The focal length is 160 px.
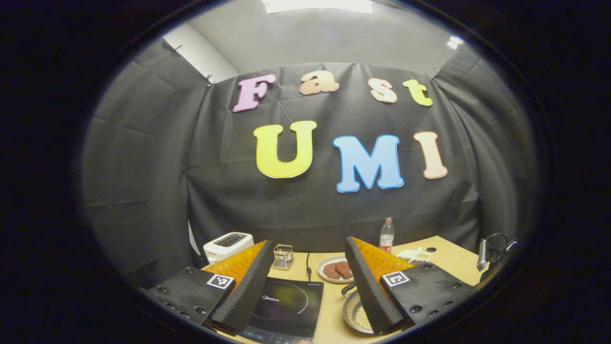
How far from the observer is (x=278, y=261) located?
22.54 inches

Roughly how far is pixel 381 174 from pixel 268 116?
727mm

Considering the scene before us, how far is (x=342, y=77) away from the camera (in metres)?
0.821

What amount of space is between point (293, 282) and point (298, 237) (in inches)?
13.67

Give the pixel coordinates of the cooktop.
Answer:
(286, 305)

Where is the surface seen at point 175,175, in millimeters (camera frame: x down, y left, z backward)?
(5, 776, -671)

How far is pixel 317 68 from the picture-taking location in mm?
869

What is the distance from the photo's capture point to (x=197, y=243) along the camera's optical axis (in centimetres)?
75.2

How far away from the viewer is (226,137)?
32.32 inches

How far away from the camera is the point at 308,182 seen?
0.739 metres

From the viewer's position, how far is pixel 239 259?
0.319ft

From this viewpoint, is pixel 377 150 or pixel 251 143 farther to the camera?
pixel 251 143

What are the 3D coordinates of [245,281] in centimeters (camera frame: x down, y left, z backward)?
(7.6, 3.7, -6.7)

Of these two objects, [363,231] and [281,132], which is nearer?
[363,231]

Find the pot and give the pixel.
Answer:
(355, 313)

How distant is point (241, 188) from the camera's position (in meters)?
0.767

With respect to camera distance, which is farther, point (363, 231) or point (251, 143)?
point (251, 143)

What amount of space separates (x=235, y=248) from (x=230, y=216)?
0.357m

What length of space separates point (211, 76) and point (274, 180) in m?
1.499
